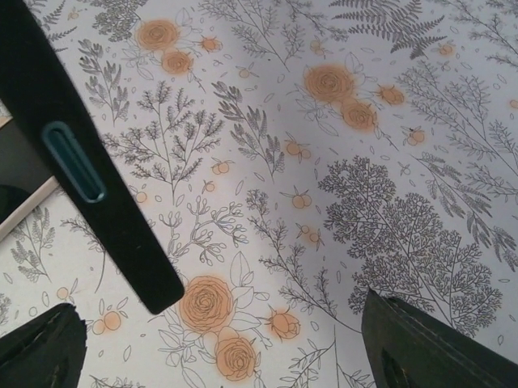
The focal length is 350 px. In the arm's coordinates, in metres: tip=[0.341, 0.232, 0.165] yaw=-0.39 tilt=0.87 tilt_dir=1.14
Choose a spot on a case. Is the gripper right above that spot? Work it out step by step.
Case: at (0, 234)
Spot straight below the gripper: (223, 341)
Error right in the image ≈ -0.166 m
Error up in the image ≈ 0.072 m
Image right, in the arm's axes = (cos(yaw), sin(yaw)) = (cos(-0.39), sin(-0.39)) = (0.925, -0.380)
Image up, in the arm's axes = (-sin(yaw), cos(yaw)) = (0.380, 0.925)
Move = error right * image right + error up * image up = -0.166 * (0.925, -0.380) + 0.072 * (0.380, 0.925) = (-0.126, 0.130) m
Target = tip + move = (0.341, 0.232) + (-0.126, 0.130) = (0.215, 0.362) m
Distance to move = sqrt((-0.126)^2 + 0.130^2) = 0.181 m
Lined up (within 0.02 m)? 0.181 >= 0.02, so no
